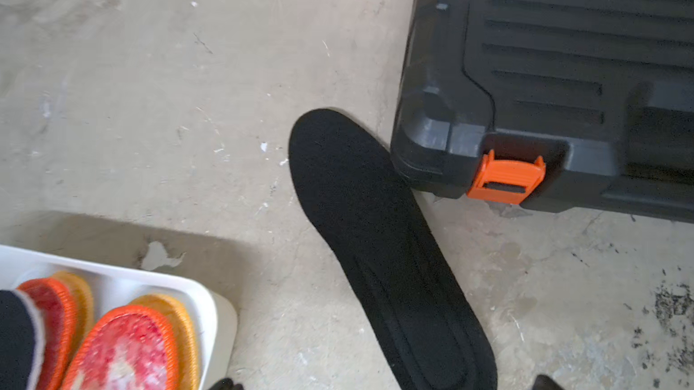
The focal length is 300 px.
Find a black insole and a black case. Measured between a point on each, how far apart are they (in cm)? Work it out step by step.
Black insole: at (357, 203), depth ≈ 23.1 cm
Black case: at (588, 64), depth ≈ 17.2 cm
Gap in the image plane ≈ 15.3 cm
Depth gap = 23.1 − 17.2 = 5.9 cm
Straight-line distance = √(gap in the image plane² + depth gap²) = √(15.3² + 5.9²) = 16.4 cm
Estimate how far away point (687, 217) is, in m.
0.184
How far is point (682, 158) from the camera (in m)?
0.202
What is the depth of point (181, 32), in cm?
28.0
